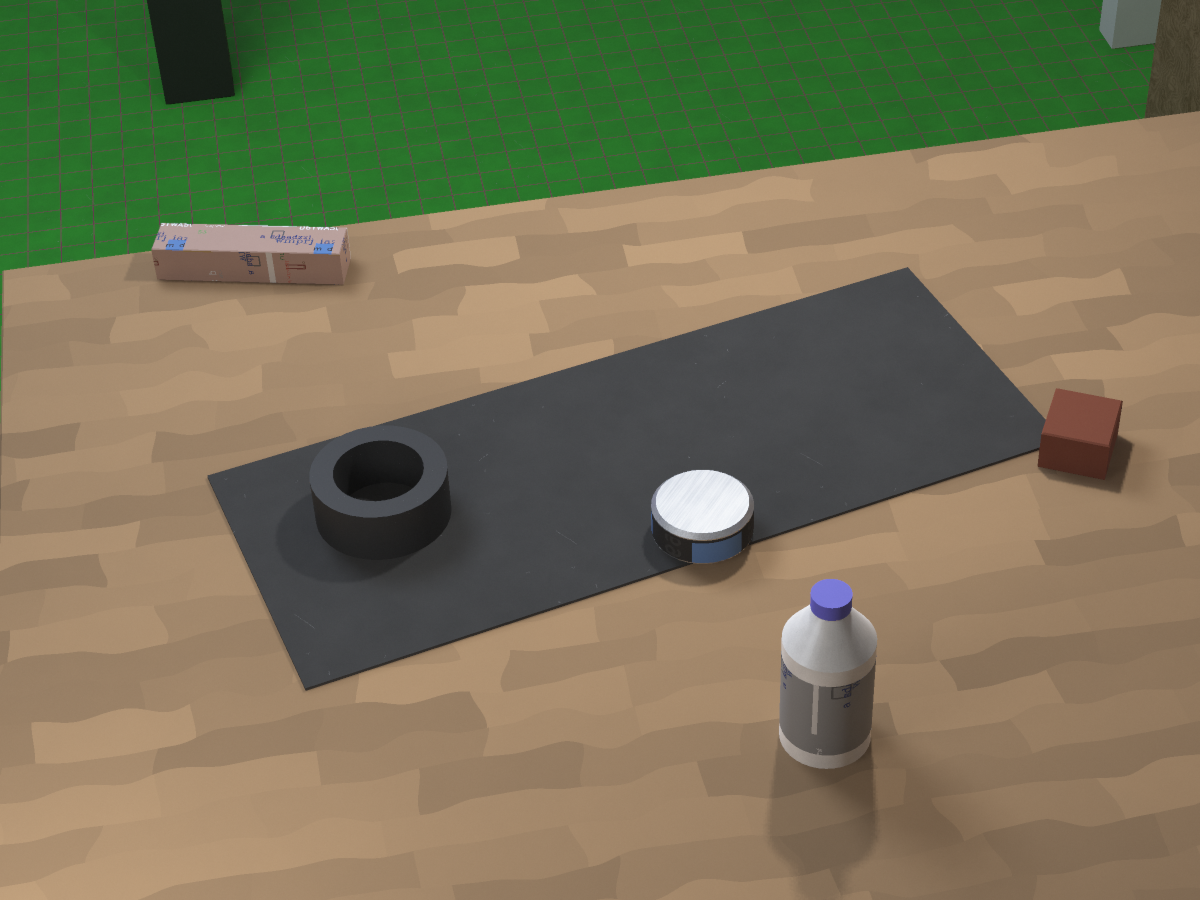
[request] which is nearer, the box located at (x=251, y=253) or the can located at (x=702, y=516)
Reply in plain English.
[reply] From the camera's viewpoint, the closer of the box located at (x=251, y=253) and the can located at (x=702, y=516) is the can.
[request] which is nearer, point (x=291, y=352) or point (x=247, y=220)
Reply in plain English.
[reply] From the camera's viewpoint, the closer of point (x=291, y=352) and point (x=247, y=220) is point (x=291, y=352).
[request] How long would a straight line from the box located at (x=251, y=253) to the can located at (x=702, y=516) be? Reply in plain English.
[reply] Between the box located at (x=251, y=253) and the can located at (x=702, y=516), the distance is 0.56 metres.
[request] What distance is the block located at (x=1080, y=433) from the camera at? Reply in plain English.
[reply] The block located at (x=1080, y=433) appears at a camera distance of 1.96 metres.
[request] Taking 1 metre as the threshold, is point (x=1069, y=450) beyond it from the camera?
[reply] yes
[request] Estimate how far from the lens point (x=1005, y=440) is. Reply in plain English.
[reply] The range from the camera to point (x=1005, y=440) is 2.01 metres.
